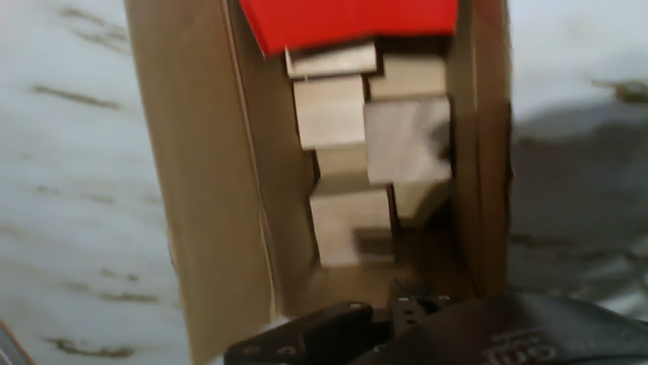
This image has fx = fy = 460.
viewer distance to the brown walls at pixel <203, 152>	23 cm.
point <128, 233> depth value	45 cm.
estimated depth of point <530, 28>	34 cm.
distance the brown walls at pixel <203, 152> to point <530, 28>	26 cm.
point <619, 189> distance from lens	37 cm.
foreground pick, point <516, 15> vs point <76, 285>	Point <516, 15>.
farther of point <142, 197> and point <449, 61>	Point <142, 197>.
